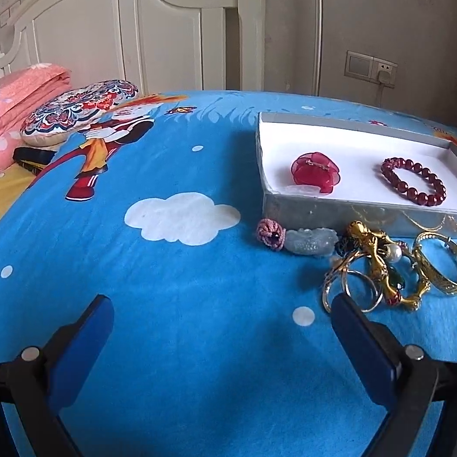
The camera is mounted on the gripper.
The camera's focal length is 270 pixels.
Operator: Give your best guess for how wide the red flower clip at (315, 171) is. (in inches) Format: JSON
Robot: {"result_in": 1.7}
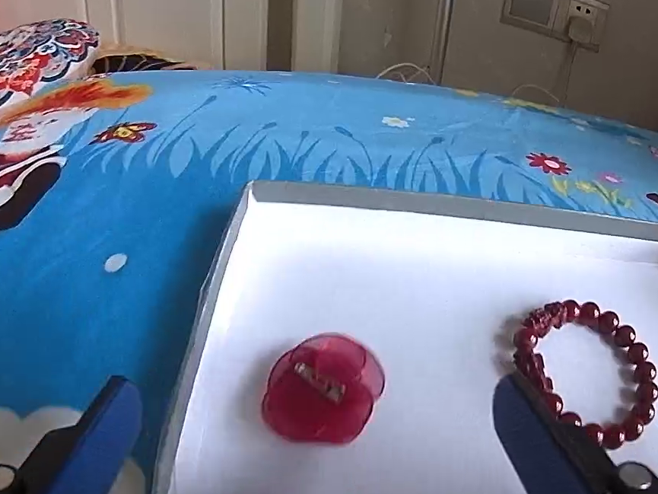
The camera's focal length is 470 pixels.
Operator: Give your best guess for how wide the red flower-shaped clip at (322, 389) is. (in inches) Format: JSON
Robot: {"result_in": 1.5}
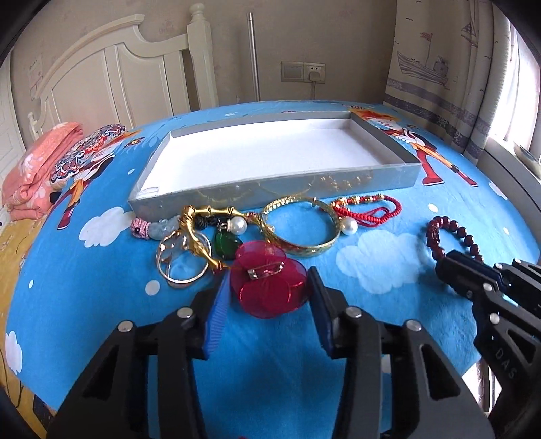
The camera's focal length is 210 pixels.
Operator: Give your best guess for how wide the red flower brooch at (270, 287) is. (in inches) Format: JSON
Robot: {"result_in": 1.6}
